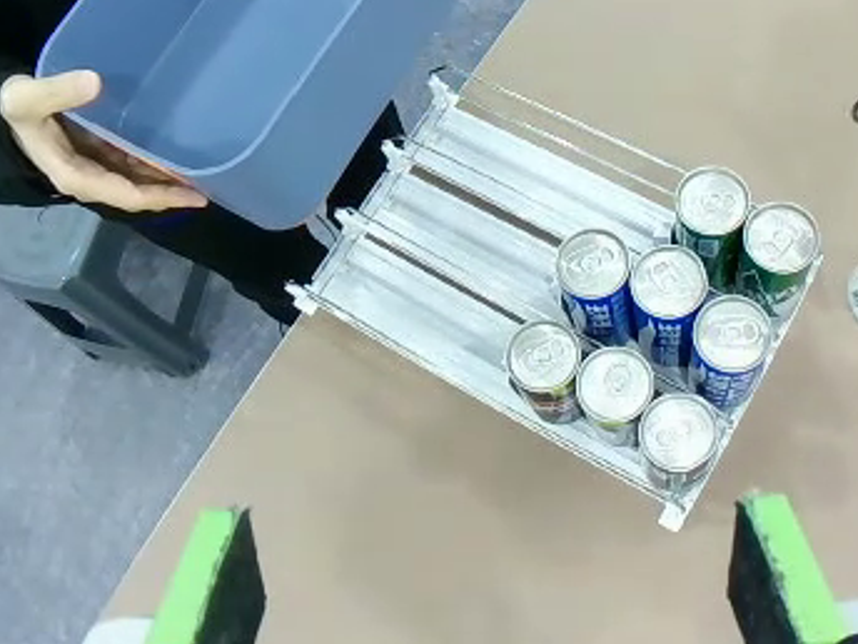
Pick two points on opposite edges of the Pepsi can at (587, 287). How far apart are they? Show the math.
Real size ≈ 4.5 cm
Opposite edges: (560, 288), (627, 286)
Size in pixels = √((627 - 560)² + (288 - 286)²) = 67 px
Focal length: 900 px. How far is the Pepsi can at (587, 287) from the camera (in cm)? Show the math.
Distance = focal length · real size / size in pixels = 900 · 4.5 / 67 = 60.4 cm
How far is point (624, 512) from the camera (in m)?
0.670
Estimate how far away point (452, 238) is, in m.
0.776
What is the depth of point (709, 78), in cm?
79.4
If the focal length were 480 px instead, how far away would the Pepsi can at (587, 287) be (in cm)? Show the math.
Distance = focal length · real size / size in pixels = 480 · 4.5 / 67 = 32.2 cm
